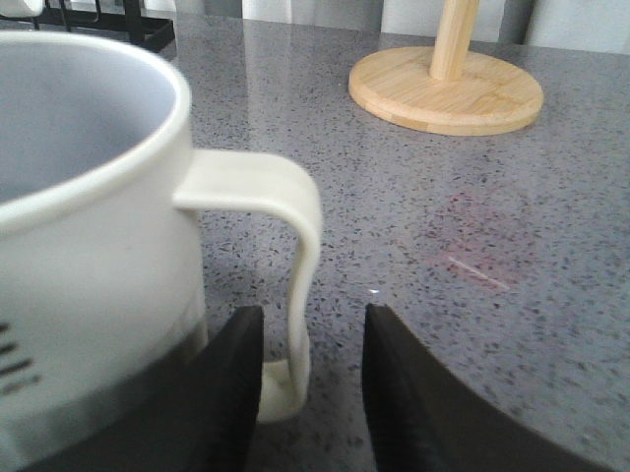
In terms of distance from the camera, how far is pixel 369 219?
22.4cm

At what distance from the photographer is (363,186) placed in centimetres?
24.7

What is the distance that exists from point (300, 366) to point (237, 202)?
8.0 cm

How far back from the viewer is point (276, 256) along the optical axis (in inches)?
7.91

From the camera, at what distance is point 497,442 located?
6.2 cm

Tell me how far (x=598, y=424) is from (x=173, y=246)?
13.9 centimetres

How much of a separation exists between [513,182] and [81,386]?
9.08 inches

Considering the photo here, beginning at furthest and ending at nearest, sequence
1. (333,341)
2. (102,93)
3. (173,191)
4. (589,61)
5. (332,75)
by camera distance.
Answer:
(589,61) → (332,75) → (333,341) → (102,93) → (173,191)

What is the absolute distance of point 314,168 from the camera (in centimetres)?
25.7

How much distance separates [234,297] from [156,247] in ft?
0.332

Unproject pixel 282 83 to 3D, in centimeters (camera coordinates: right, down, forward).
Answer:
(-2.1, -10.2, 35.1)

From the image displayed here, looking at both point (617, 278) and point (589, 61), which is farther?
point (589, 61)

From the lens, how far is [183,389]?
0.077 meters

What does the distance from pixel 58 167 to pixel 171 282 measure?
2.22 inches

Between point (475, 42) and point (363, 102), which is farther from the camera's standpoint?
point (475, 42)

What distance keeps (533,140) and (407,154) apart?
84mm

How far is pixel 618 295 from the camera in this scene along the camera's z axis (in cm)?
19.3

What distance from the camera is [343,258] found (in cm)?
20.3

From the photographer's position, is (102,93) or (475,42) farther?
(475,42)

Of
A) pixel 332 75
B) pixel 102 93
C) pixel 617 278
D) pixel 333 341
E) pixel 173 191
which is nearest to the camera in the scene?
pixel 173 191

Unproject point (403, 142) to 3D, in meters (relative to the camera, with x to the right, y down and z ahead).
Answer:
(0.054, -0.049, 0.286)

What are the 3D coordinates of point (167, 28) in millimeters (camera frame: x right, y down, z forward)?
(-120, -164, 407)

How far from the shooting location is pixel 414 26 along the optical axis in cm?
44.8
